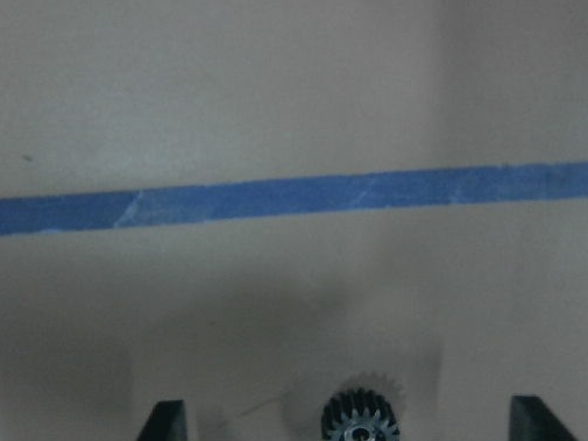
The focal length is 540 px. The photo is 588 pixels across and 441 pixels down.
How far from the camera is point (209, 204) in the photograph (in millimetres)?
143

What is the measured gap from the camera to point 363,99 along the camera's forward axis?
13.7 centimetres

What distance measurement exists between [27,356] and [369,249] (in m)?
0.101

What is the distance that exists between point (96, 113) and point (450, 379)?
12.3 cm

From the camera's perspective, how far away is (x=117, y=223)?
0.473ft

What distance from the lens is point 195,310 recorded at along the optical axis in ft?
0.494

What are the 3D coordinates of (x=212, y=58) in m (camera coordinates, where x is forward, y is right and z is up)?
(0.134, -0.020, 0.040)

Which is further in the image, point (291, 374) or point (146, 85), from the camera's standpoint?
point (291, 374)

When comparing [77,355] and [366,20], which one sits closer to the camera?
[366,20]

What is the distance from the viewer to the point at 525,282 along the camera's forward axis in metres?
0.150

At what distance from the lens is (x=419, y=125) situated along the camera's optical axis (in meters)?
0.139

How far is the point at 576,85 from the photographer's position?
0.137 meters

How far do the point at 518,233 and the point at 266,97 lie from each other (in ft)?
0.255

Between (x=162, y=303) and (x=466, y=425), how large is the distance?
9.7cm

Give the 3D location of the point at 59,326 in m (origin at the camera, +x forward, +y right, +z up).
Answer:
(0.151, -0.065, -0.029)

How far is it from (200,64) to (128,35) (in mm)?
19

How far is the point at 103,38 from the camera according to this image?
133 millimetres

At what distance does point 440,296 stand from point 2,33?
132mm

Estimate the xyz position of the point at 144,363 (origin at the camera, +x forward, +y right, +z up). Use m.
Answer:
(0.154, -0.042, -0.041)

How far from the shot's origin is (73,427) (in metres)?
0.159
